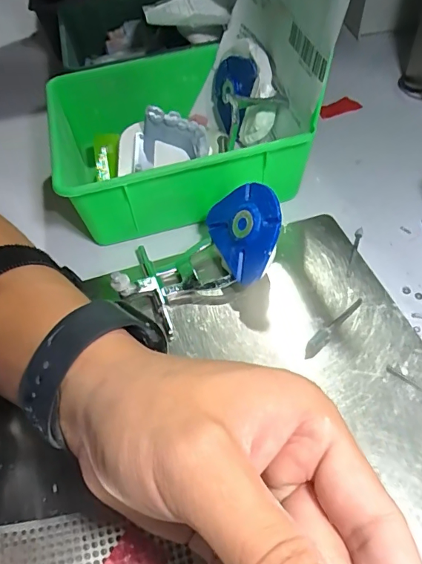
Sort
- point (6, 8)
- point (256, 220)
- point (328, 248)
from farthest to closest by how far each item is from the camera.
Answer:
1. point (6, 8)
2. point (328, 248)
3. point (256, 220)

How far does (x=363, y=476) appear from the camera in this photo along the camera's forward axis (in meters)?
0.133

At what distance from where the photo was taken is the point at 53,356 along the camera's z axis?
0.176 m

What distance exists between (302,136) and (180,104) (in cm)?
16.4

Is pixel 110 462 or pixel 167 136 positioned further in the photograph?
pixel 167 136

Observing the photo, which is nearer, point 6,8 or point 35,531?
point 35,531

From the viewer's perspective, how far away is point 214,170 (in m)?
0.280

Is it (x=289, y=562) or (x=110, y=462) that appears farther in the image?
(x=110, y=462)

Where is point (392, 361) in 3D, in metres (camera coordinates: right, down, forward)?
(0.102, 0.044, 0.245)

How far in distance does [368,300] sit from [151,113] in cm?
19.3

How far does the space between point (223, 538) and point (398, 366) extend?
16.3cm

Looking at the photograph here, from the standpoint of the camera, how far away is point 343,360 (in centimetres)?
24.6

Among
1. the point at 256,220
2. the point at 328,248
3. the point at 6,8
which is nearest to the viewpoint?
the point at 256,220

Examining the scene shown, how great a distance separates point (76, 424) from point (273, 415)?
0.252ft

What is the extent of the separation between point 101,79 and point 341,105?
217mm

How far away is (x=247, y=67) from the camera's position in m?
0.328

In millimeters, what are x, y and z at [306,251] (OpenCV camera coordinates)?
(65, -21, 295)

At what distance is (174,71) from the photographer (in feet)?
1.185

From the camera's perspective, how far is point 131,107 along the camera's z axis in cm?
39.1

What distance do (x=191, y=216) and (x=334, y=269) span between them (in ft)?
0.352

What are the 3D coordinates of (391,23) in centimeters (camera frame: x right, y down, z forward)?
(19.2, -27.5, 46.2)

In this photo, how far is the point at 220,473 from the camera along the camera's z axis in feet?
0.397

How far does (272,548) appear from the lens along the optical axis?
0.375ft
